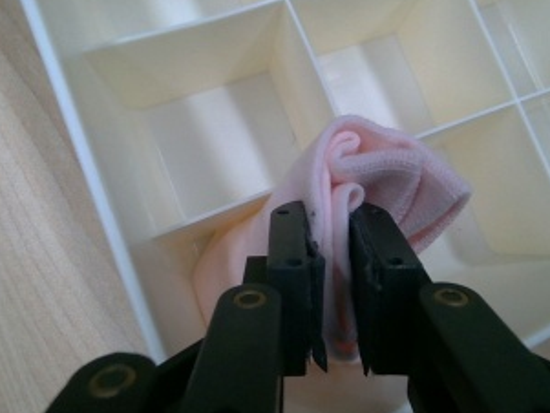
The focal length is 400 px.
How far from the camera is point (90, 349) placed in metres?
0.15

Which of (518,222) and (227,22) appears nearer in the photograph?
(227,22)

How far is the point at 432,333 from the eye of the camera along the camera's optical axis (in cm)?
6.2

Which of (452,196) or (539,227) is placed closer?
(452,196)

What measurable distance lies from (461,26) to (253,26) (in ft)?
0.25

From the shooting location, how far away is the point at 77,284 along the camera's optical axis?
154mm

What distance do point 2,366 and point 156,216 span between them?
0.07 meters

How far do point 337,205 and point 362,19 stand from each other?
106 millimetres

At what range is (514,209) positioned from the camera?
0.491ft

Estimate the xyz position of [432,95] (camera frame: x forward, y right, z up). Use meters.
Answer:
(0.174, 0.070, 0.049)

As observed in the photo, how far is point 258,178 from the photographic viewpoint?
0.17 meters

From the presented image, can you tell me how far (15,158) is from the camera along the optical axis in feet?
0.52

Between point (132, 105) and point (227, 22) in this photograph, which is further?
point (132, 105)

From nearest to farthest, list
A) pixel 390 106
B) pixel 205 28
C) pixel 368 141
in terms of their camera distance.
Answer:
pixel 368 141 < pixel 205 28 < pixel 390 106

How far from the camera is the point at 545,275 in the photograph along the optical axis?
12.7 cm

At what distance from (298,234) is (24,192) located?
12.6cm

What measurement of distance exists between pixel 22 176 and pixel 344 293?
136 mm

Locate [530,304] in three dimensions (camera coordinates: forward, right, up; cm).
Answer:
(11.0, 7.3, -2.8)

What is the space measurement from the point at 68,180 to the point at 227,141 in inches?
2.51

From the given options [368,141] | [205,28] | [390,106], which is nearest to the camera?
[368,141]

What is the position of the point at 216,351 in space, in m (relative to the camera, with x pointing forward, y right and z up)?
(0.057, -0.008, -0.021)

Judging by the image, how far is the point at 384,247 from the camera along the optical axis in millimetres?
76

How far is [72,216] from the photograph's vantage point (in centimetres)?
15.7
